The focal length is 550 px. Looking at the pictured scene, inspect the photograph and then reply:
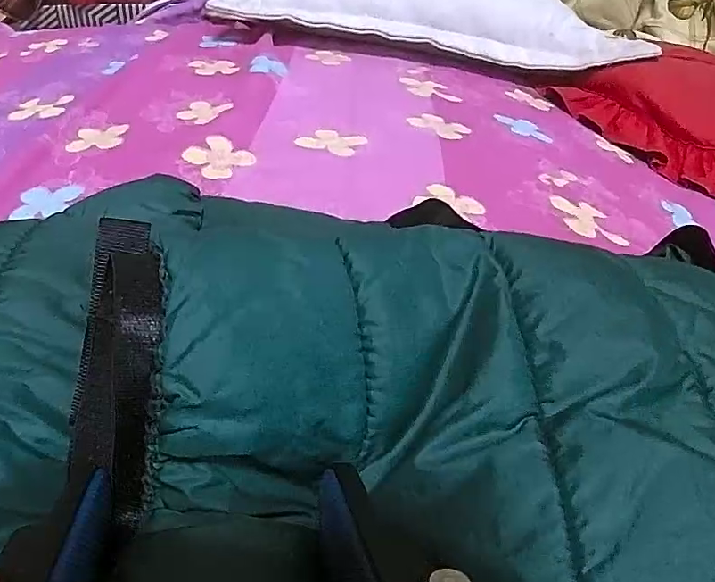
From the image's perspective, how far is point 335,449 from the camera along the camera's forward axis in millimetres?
122

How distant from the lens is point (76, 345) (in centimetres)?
12.2

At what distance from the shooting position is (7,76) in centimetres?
38.5

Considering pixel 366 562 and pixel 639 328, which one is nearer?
pixel 366 562

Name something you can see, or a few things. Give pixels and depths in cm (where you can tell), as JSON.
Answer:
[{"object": "black strip", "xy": [119, 364], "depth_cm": 11.0}, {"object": "red frilled cushion", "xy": [699, 132]}, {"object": "green jacket", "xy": [530, 382], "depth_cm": 13.9}]

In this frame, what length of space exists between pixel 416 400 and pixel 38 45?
535 millimetres

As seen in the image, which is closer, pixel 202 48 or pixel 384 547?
pixel 384 547

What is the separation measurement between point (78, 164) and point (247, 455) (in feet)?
0.782

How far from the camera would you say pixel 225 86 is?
1.245 ft

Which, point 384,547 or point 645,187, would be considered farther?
point 645,187

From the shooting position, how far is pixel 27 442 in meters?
0.102

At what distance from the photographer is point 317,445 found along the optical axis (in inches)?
4.79

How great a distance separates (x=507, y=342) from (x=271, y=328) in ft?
0.209

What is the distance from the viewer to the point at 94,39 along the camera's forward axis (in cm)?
45.8

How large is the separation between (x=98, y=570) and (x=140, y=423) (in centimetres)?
3.5

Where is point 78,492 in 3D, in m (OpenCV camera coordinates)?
(-0.049, 0.036, 0.084)

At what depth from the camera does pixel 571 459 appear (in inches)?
4.94

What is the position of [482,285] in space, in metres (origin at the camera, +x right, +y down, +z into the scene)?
(0.036, -0.002, 0.154)
